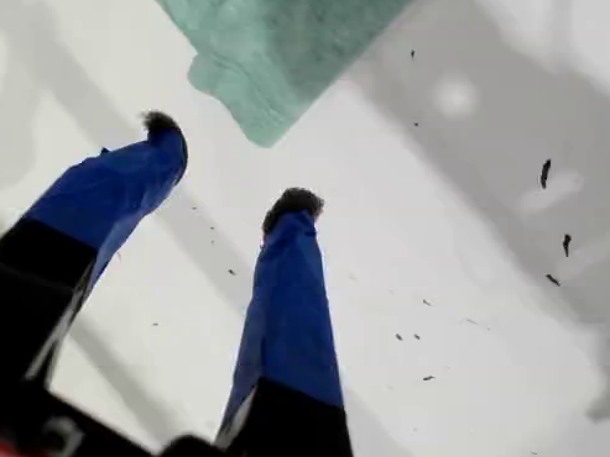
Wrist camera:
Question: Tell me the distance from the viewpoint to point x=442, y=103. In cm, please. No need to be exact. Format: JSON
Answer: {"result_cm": 23}

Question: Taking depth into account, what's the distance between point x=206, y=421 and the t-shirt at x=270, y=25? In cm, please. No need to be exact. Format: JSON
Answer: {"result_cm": 26}

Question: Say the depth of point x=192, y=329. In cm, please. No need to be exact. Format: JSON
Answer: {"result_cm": 36}

